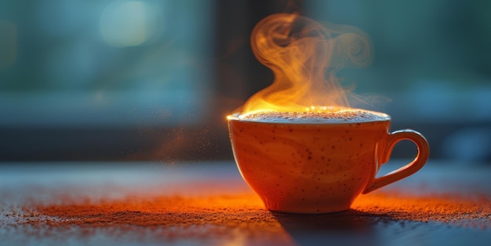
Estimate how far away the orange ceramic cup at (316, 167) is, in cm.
59.2
